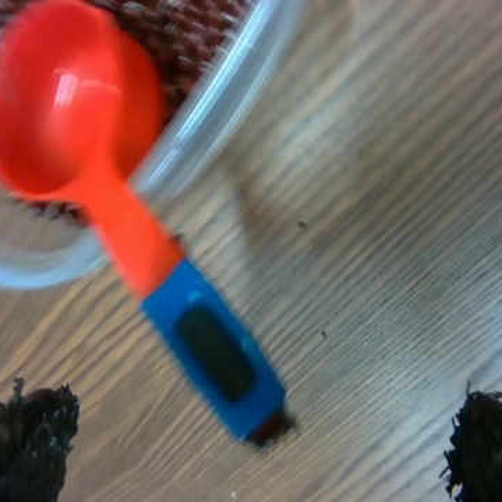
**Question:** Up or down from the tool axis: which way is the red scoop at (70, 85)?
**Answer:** In gripper coordinates, pointing straight at the red scoop at (70, 85) requires the gripper to move up.

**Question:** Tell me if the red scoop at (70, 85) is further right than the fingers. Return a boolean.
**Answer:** false

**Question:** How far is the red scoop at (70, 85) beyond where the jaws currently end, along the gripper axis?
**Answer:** The forward offset of the red scoop at (70, 85) from the gripper's fingertips along the tool axis is 4in.

